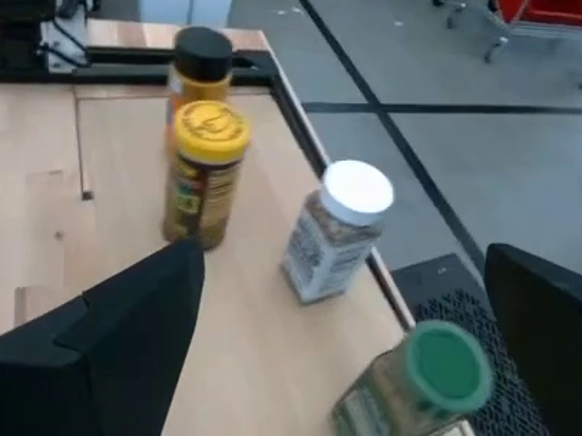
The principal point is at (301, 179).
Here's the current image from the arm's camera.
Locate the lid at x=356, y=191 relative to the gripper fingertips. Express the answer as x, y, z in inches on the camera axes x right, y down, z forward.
[0.9, -0.5, 6.9]
